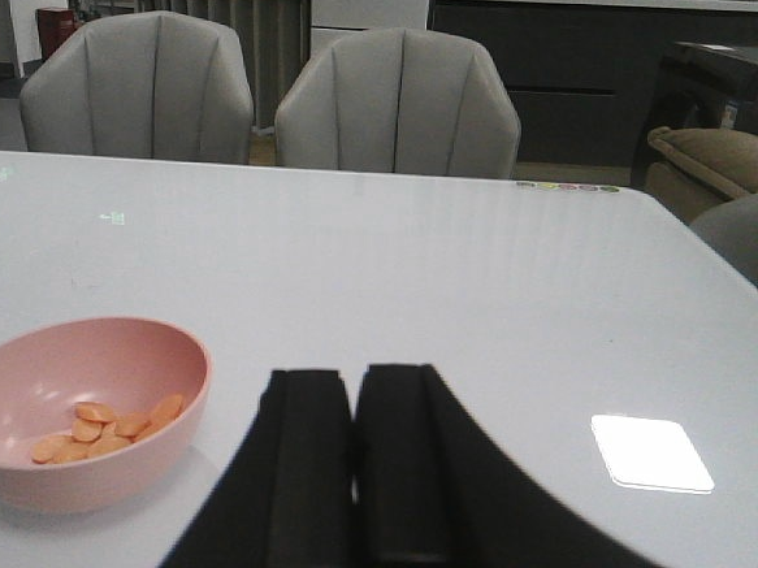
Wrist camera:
The pink bowl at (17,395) lies ahead of the gripper tips, along the gripper axis, by 20.4 cm.
Compared with the jaws, the pink bowl is off to the left.
